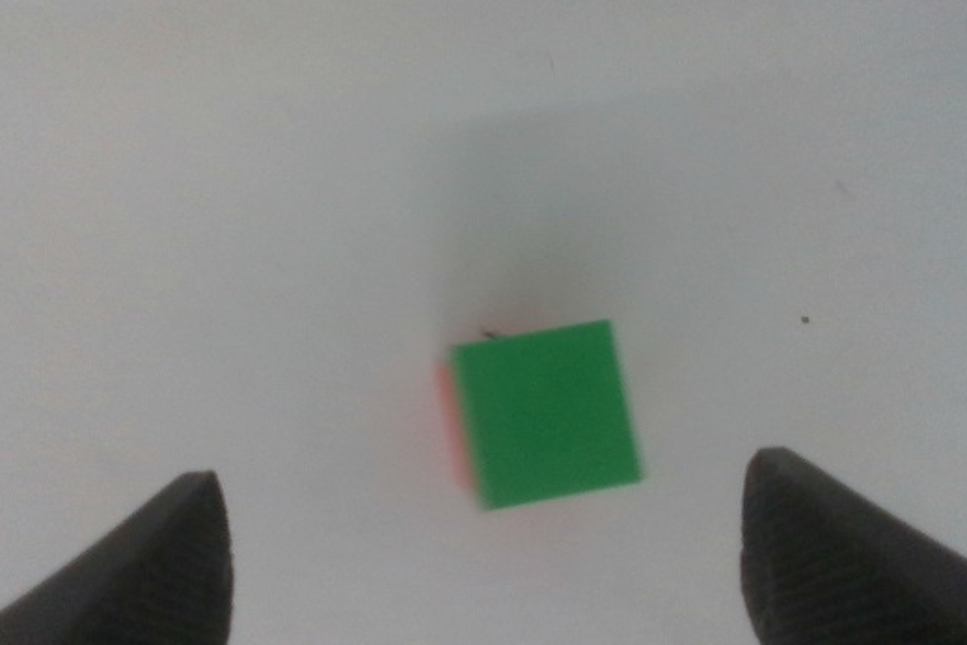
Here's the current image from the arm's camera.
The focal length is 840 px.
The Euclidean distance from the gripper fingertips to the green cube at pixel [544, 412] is 11.6 centimetres.
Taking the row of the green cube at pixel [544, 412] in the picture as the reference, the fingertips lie below it.
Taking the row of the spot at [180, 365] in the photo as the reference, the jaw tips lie below it.
